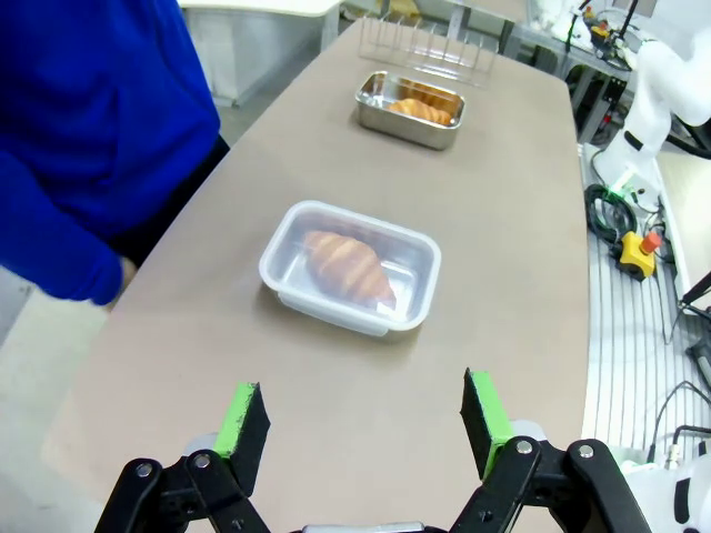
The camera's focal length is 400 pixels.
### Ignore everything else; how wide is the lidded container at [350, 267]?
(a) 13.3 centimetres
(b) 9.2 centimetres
(a)

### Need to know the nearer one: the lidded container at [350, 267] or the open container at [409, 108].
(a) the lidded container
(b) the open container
(a)

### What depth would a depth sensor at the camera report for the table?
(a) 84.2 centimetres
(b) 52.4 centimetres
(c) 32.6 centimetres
(b)

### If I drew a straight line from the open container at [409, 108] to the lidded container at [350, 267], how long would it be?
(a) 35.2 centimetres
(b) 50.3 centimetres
(a)

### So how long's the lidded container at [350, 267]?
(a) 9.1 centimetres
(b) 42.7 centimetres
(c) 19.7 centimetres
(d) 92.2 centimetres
(c)

